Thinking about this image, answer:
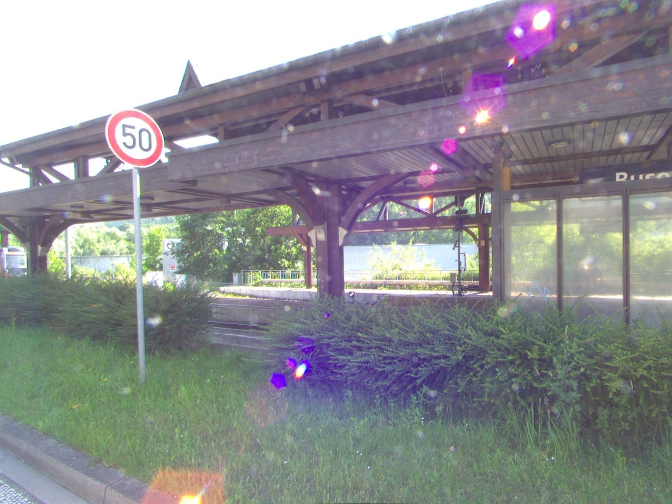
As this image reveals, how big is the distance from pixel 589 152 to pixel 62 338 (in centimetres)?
809

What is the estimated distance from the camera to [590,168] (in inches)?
239

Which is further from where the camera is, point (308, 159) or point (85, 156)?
point (85, 156)

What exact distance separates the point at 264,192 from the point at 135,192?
87.2 inches

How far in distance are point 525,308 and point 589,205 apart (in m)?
1.24

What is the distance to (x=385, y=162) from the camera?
5584 millimetres

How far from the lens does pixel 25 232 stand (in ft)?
40.2

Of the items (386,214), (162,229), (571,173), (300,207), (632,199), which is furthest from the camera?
(162,229)

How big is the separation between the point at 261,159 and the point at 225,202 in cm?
331

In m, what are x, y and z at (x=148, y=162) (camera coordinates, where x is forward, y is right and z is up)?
(4.64, -2.04, 0.94)

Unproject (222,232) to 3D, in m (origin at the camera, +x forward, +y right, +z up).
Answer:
(35.67, -9.57, 1.62)

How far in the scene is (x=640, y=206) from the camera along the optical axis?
3808 mm

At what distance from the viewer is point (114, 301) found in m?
6.77

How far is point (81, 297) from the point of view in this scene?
7.24 m

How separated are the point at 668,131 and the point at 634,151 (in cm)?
104

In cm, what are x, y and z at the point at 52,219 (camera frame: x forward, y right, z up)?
(1191, -779, 84)

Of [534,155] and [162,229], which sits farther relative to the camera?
[162,229]

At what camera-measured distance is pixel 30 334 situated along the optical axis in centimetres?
778

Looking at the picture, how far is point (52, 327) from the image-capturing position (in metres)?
7.30

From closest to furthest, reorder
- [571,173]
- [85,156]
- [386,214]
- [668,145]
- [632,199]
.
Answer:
[632,199]
[668,145]
[571,173]
[85,156]
[386,214]

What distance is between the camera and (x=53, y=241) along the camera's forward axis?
1281 centimetres

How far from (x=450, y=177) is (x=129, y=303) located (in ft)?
18.0

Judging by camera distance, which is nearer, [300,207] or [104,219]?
[300,207]
